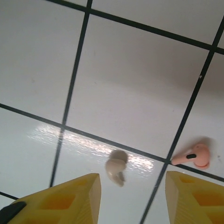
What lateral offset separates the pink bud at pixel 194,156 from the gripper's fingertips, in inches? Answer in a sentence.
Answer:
With respect to the gripper tips, the lateral displacement of the pink bud at pixel 194,156 is 2 inches right.
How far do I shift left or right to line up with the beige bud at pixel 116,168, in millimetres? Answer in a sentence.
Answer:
The TCP must translate sideways to align with the beige bud at pixel 116,168, by 13 millimetres left.
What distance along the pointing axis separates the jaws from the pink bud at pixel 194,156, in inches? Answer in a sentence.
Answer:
Looking down the gripper's axis, the fingertips are behind the pink bud at pixel 194,156 by 2 inches.
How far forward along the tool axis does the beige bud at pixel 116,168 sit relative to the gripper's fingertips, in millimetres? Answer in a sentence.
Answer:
The forward distance from the fingertips along the gripper's pointing direction to the beige bud at pixel 116,168 is 63 millimetres.
